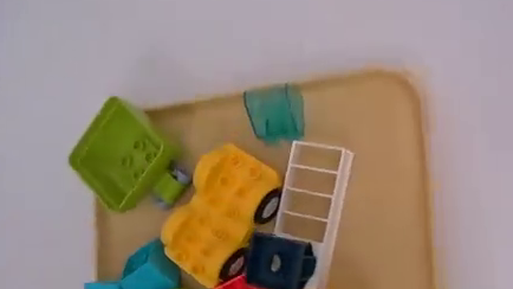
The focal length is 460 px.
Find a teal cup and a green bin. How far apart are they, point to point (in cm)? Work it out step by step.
Teal cup: pixel (276, 114), depth ≈ 32.6 cm
Green bin: pixel (122, 154), depth ≈ 35.0 cm
Difference across the image ≈ 12.2 cm
Depth difference = 35.0 - 32.6 = 2.4 cm
Distance = sqrt(difference across the image^2 + depth difference^2) = sqrt(12.2^2 + 2.4^2) = 12.4 cm
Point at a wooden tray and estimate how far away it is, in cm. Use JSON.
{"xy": [403, 282], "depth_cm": 30.6}
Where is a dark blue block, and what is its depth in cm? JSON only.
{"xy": [281, 263], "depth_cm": 28.4}
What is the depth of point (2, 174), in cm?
44.0
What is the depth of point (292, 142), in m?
0.334
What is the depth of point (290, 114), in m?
0.327
